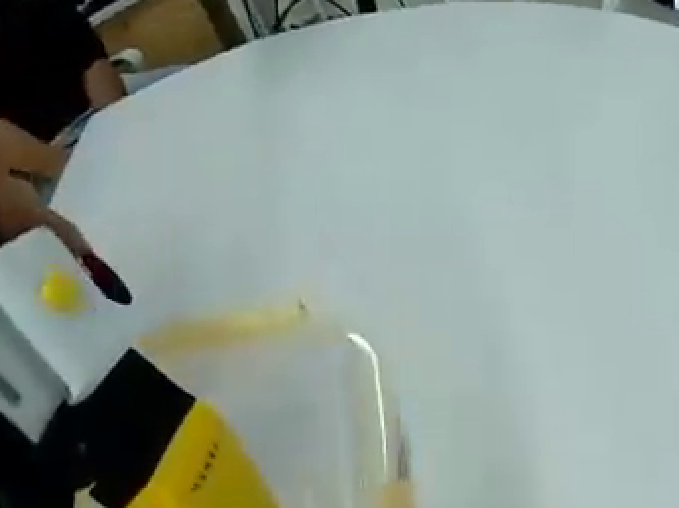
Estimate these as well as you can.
straight-line distance the spot at pixel (384,398) to the spot at pixel (390,237) (millimeters) ... 97
straight-line distance the spot at pixel (245,341) to the spot at pixel (189,455) (millimeters) ... 149
straight-line distance the spot at pixel (433,329) to the spot at pixel (416,60) (millimeters) ... 287
the spot at pixel (416,60) range from camera (millimeters) ... 373
the spot at pixel (189,455) depth (millimeters) ... 74
the spot at pixel (245,341) distance to camera (millimeters) ... 221
depth reading for the spot at pixel (433,329) (millimeters) ... 204
